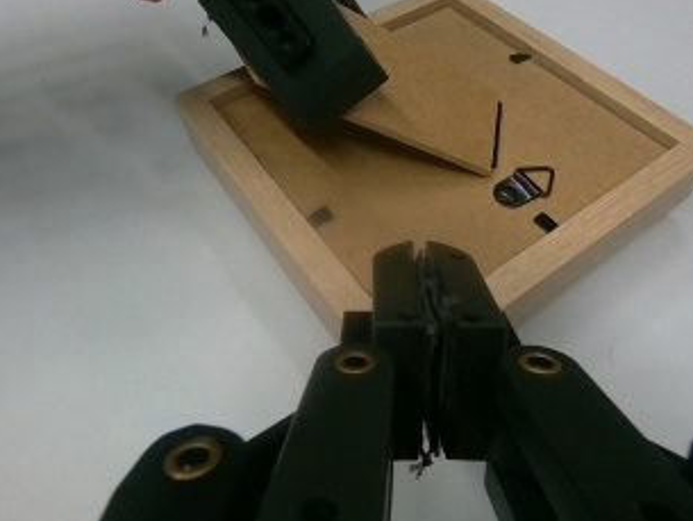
The spot at pixel x=657, y=326 sits 13.9 centimetres from the camera.
The camera depth at the spot at pixel x=628, y=378 is 13.1 centimetres.
In this image, the depth of the spot at pixel x=17, y=110 is roughly 21.0 centimetres.
The segment joining the spot at pixel x=639, y=21 and the spot at pixel x=17, y=110 has a length of 27.7 centimetres.
Depth comparison of the spot at pixel x=641, y=73 and the spot at pixel x=82, y=374: the farther is the spot at pixel x=641, y=73.
The range from the camera to the spot at pixel x=319, y=337 is 14.3 centimetres.
The spot at pixel x=639, y=21 lies at roughly 22.2 centimetres from the camera.
